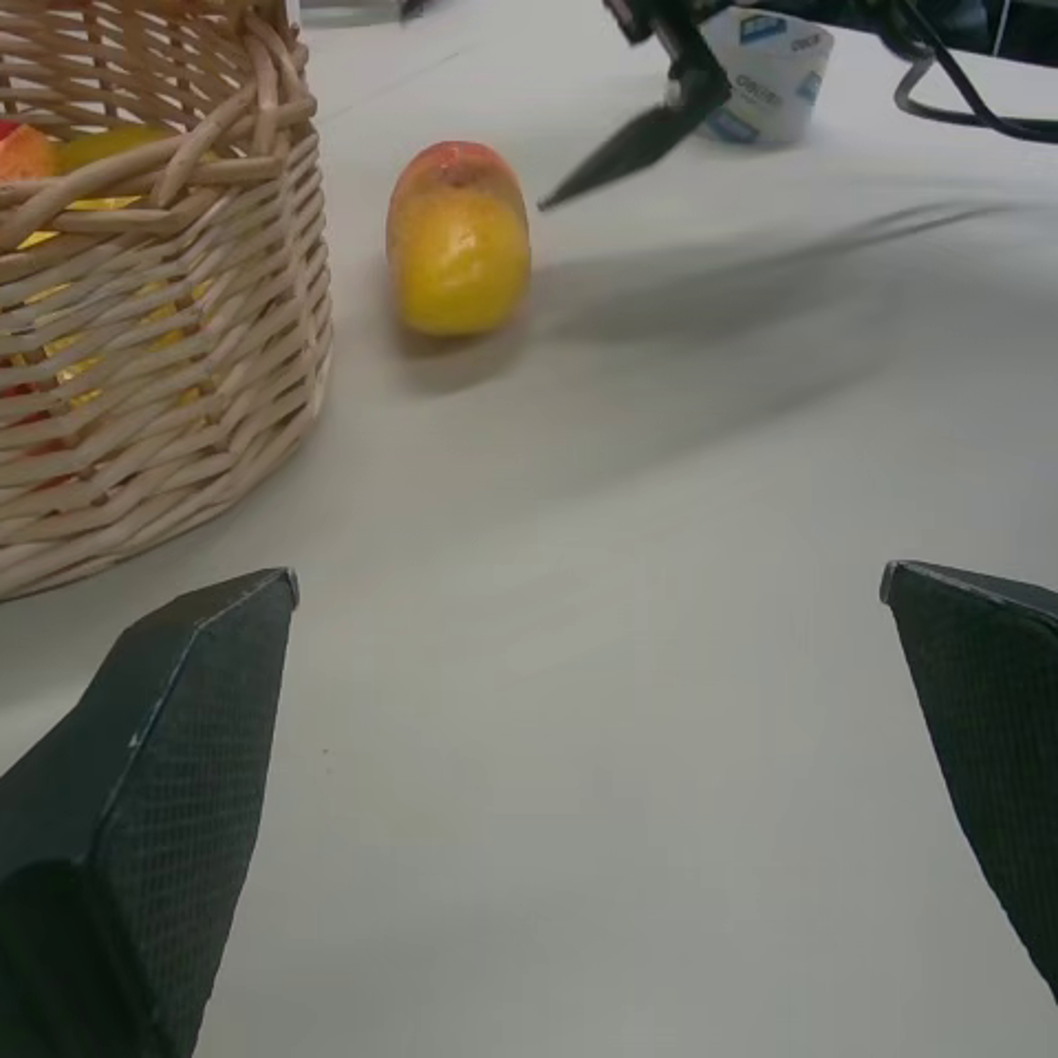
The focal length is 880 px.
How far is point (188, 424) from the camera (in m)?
0.214
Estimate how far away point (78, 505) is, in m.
0.204
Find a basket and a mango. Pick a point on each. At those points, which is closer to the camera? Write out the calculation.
Basket: pixel (16, 413), depth ≈ 18.3 cm
Mango: pixel (457, 219), depth ≈ 29.4 cm
Comparison: 18.3 < 29.4
Answer: basket
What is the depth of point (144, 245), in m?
0.180
